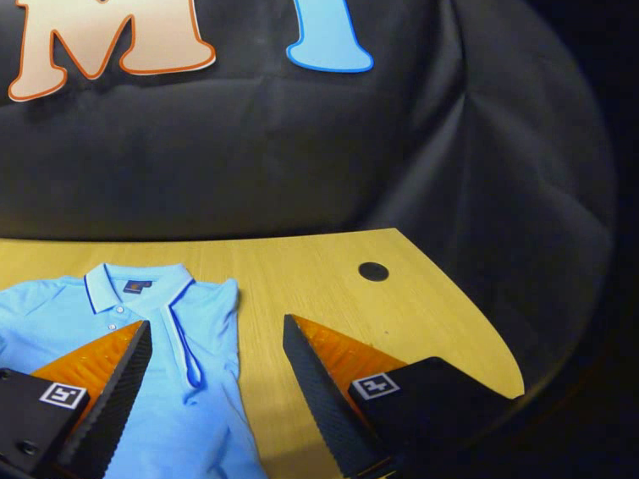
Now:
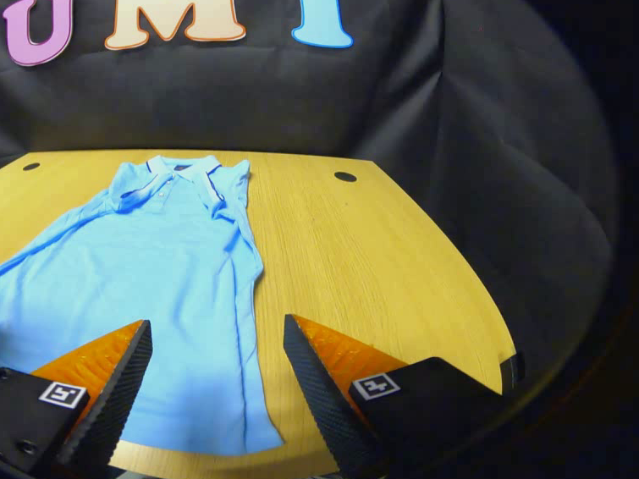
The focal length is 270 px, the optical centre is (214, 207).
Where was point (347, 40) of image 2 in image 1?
[365, 59]
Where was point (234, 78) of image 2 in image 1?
[203, 131]
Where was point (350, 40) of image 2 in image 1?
[370, 59]
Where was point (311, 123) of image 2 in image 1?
[319, 187]
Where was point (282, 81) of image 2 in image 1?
[277, 130]
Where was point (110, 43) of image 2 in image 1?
[15, 91]
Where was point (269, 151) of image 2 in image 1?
[262, 235]
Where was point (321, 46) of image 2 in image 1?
[330, 72]
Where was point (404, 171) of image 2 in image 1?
[426, 234]
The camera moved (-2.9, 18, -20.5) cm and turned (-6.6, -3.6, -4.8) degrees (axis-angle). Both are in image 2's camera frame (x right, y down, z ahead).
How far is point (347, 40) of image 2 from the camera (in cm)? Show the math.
In image 1: (365, 59)
Lens distortion: too large to triangulate
Estimated depth ~ 51.7 cm
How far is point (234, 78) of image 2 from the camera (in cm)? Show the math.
In image 1: (203, 131)
Lens distortion: too large to triangulate
Estimated depth ~ 60.5 cm
